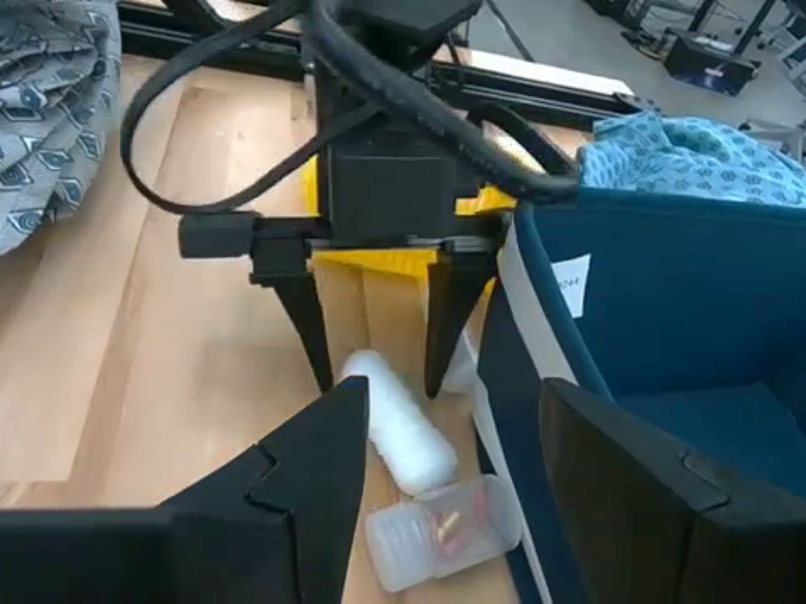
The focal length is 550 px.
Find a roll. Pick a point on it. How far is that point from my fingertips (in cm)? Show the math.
Where the fingertips would meet: at (466, 398), depth ≈ 10.9 cm
Roll: at (397, 439), depth ≈ 25.8 cm
Forward = object depth - fingertip depth = 25.8 - 10.9 = 14.9 cm
Right of the fingertips ≈ -1.8 cm
Down from the fingertips ≈ 4.4 cm
Total distance = sqrt(forward^2 + right^2 + down^2) = sqrt(14.9^2 + (-1.8)^2 + 4.4^2) = 15.6 cm
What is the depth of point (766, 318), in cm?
32.6
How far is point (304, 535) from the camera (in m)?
0.06
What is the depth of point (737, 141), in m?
0.46
